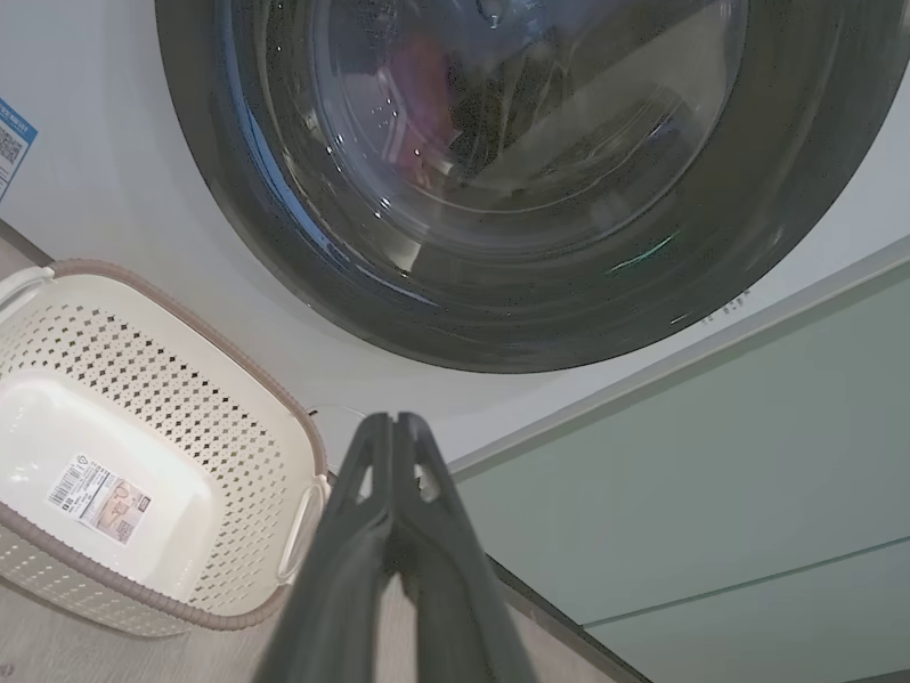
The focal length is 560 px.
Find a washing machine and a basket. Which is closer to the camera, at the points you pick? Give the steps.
Washing machine: at (485, 183), depth: about 46.9 cm
Basket: at (120, 456), depth: about 54.4 cm
Comparison: 46.9 < 54.4
Closer: washing machine
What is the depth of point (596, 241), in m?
0.47
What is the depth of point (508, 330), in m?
0.50
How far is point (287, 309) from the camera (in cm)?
55.6
